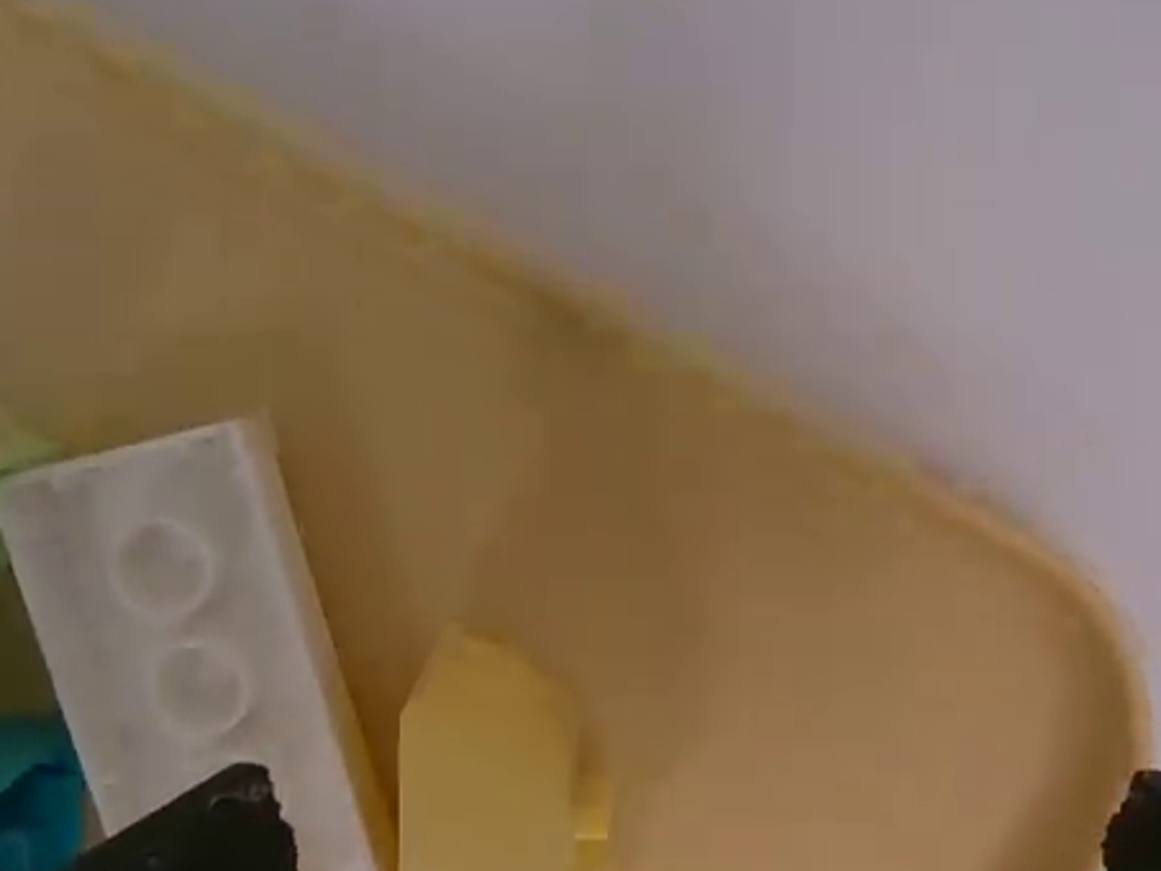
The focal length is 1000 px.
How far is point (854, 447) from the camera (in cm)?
13.9
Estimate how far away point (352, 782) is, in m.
0.130
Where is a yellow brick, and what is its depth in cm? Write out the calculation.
Location: (485, 867)
Edge pixels: (401, 850), (608, 850)
Span in pixels = 608 - 401 = 207 px
Actual span: about 2.5 cm
Depth = focal length * actual span / span in pixels = 1000 * 2.5 / 207 = 12.1 cm
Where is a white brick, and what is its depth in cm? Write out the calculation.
Location: (211, 687)
Edge pixels: (95, 804), (354, 724)
Span in pixels = sqrt((354 - 95)^2 + (804 - 724)^2) = 271 px
Actual span: about 3.3 cm
Depth = focal length * actual span / span in pixels = 1000 * 3.3 / 271 = 12.2 cm
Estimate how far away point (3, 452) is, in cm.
12.3
